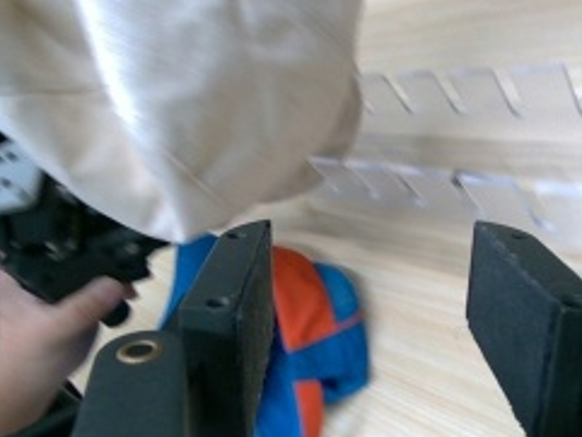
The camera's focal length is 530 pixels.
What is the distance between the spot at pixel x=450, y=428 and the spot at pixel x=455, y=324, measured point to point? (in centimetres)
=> 5.6
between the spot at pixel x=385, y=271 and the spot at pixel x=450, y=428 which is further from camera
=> spot at pixel x=385, y=271
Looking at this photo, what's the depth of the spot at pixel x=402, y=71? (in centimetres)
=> 42.4
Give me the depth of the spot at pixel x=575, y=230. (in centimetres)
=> 23.7
